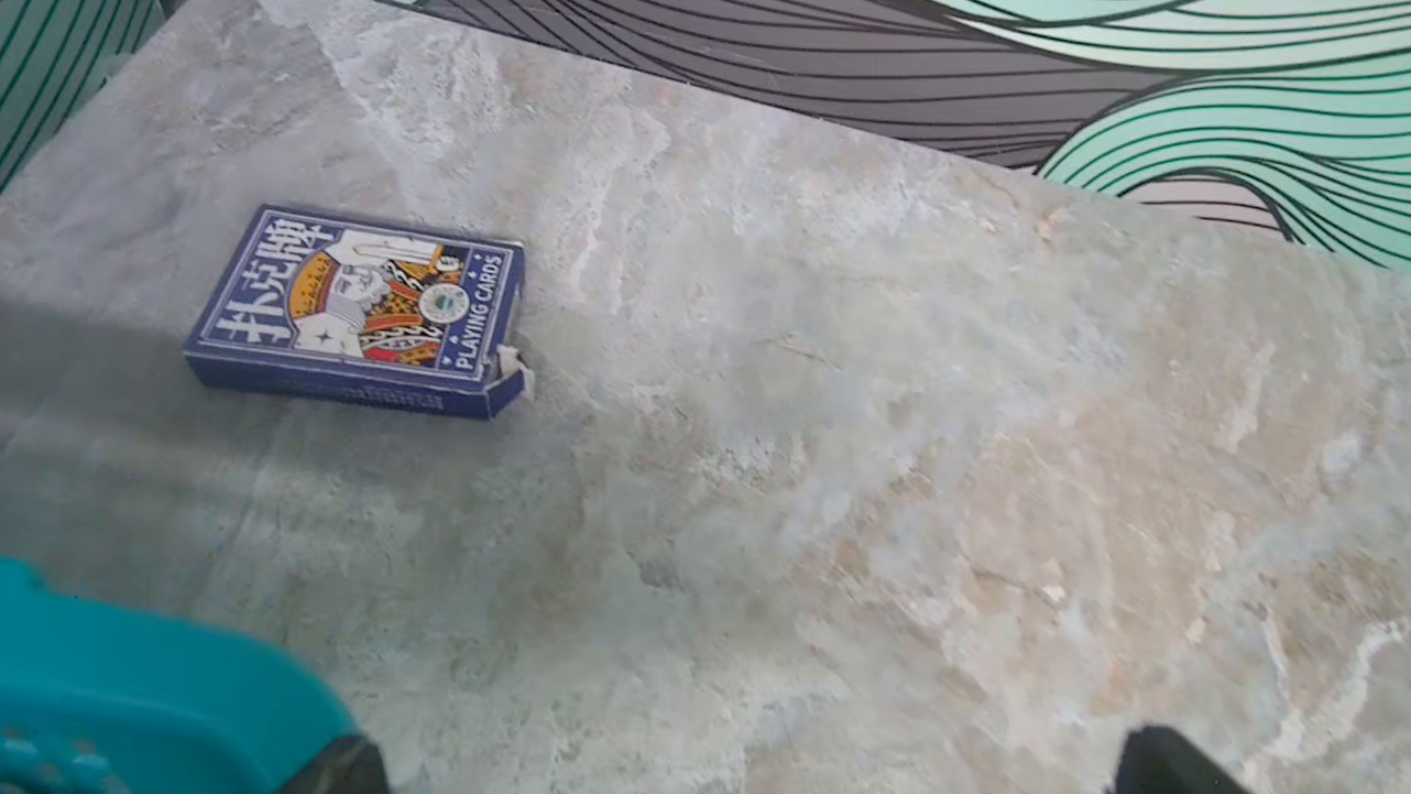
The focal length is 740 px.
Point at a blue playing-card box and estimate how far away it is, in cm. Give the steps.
Pixel: (350, 310)
Endpoints: (216, 292), (508, 328)
Span in the image = sqrt((508 - 216)**2 + (328 - 292)**2) = 294 px
True span ~ 9.1 cm
Depth = focal length * true span / span in the image = 740 * 9.1 / 294 = 22.9 cm
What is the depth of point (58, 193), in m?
0.267
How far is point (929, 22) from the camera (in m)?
0.350
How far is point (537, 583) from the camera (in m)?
0.224
